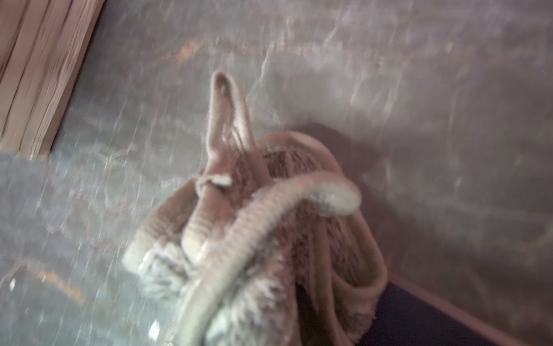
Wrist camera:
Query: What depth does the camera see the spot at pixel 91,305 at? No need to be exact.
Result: 6 inches
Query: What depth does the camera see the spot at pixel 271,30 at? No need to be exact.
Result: 6 inches
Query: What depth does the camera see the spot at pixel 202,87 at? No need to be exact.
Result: 6 inches
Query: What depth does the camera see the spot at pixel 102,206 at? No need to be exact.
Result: 6 inches
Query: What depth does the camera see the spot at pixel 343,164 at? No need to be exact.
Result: 4 inches
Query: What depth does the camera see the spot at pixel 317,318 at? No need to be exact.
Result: 3 inches
